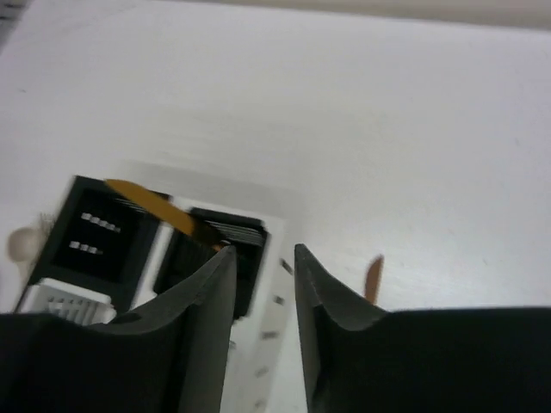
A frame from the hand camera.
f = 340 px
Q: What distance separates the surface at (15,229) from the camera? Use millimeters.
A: Approx. 467 mm
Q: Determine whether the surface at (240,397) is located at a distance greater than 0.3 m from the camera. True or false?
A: False
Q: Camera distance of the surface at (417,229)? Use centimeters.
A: Approx. 38.4 cm
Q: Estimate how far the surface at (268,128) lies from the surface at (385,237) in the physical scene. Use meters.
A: Approx. 0.207 m
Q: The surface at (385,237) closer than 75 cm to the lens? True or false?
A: True
